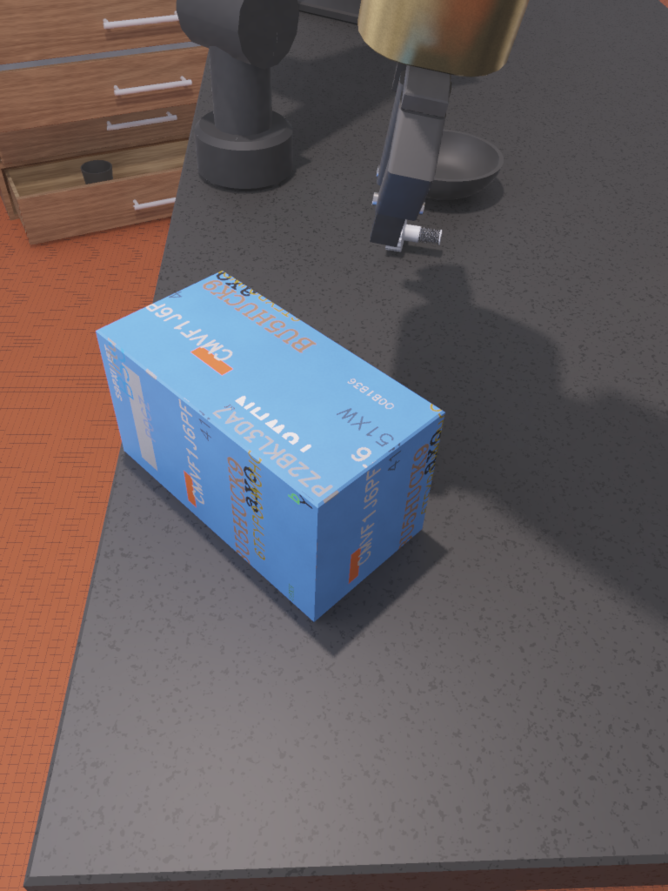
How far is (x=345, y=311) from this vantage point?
42.4 centimetres

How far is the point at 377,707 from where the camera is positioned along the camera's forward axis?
260 mm

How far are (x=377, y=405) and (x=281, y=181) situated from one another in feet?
1.036

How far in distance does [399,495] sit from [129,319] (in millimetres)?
129

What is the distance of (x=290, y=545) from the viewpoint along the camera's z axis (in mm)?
262

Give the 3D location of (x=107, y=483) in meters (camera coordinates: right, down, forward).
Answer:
(-0.376, 0.063, 1.230)

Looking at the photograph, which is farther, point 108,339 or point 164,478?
point 164,478

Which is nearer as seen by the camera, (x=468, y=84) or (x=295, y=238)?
(x=295, y=238)

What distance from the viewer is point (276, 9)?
0.453 meters

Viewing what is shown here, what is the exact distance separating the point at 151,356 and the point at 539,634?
18.2cm

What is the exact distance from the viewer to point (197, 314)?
30.1cm

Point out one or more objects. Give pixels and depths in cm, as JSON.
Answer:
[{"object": "box", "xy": [272, 435], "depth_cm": 25.4}]

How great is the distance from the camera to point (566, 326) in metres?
0.422

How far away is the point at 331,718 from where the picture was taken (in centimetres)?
25.7

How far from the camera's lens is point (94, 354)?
1461 millimetres

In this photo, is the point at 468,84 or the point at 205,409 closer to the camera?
the point at 205,409

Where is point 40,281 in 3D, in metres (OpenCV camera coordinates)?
(-0.645, -0.360, 1.630)

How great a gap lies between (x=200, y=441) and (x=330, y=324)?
0.539 ft
